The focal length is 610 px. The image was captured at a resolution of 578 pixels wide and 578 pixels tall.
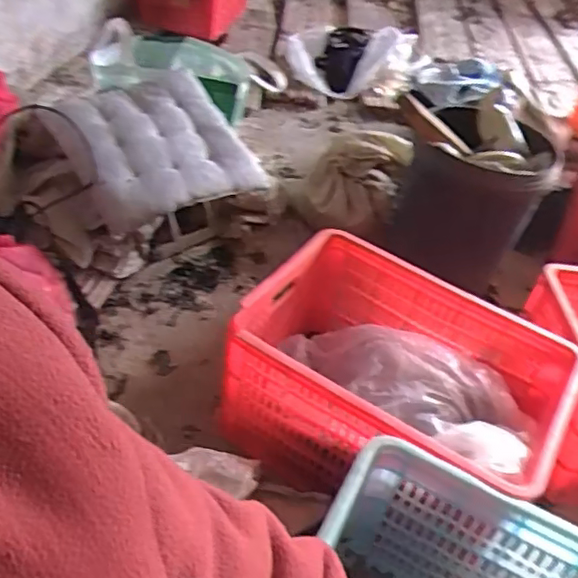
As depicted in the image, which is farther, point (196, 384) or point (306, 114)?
point (306, 114)

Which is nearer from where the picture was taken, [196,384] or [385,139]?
[196,384]

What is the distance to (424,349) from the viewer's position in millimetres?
1159

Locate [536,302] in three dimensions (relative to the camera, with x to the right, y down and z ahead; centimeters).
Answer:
(53.2, 2.9, 130.6)

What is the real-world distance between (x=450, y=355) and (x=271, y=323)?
34.0 cm

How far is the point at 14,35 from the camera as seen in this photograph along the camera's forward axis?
1.877 m

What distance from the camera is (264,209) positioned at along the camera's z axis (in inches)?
66.83

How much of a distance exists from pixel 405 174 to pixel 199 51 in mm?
751

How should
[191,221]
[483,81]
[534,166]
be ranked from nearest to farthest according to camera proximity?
1. [534,166]
2. [191,221]
3. [483,81]

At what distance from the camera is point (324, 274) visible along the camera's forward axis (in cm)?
125.3

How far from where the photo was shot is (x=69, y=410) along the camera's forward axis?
0.672 feet

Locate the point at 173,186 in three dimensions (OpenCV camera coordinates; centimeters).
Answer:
(-26.0, -23.0, 136.7)

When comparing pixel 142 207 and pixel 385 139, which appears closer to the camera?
pixel 142 207

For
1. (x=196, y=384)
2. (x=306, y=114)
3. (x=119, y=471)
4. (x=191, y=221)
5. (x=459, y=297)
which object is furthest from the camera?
(x=306, y=114)

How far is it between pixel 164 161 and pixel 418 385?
2.560 ft

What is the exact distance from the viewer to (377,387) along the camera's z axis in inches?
42.81

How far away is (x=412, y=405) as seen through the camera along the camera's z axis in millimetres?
1029

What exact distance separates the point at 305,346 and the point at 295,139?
121.9 cm

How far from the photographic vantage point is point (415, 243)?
170.2cm

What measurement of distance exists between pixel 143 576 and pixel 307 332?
1098 mm

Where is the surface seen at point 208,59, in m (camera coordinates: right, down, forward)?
(-0.249, -0.711, 1.882)

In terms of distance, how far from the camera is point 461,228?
61.15 inches

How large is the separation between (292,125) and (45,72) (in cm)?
88.4
